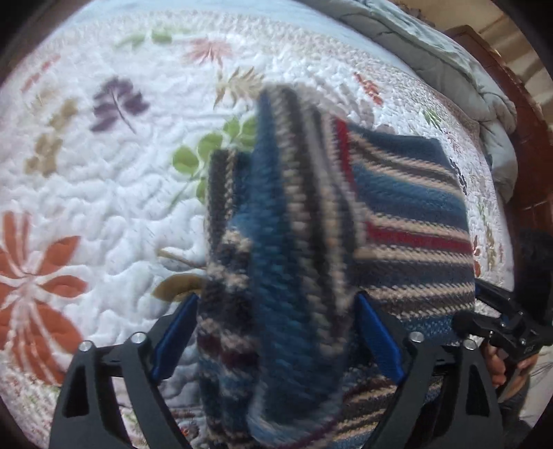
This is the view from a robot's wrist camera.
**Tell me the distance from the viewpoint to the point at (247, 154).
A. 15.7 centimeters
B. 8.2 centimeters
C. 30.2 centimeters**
A

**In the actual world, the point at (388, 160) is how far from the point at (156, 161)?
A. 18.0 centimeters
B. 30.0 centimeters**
A

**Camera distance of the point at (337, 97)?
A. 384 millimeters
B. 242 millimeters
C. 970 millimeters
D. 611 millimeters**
B

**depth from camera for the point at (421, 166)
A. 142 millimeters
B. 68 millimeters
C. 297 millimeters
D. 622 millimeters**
A

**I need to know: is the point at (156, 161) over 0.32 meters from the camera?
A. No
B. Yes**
A

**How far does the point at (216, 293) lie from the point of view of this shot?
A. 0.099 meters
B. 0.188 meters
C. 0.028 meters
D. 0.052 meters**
A

